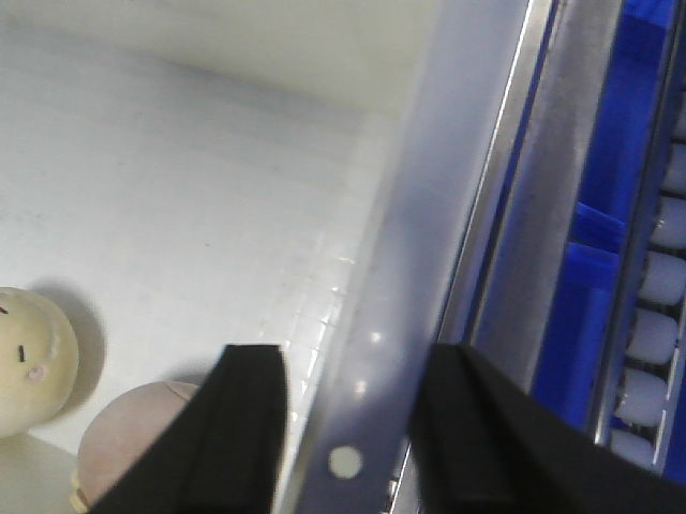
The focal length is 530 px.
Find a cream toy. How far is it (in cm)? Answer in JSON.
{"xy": [32, 359], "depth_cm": 26.5}
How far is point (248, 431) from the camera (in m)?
0.082
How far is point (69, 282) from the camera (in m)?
0.346
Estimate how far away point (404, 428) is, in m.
0.091
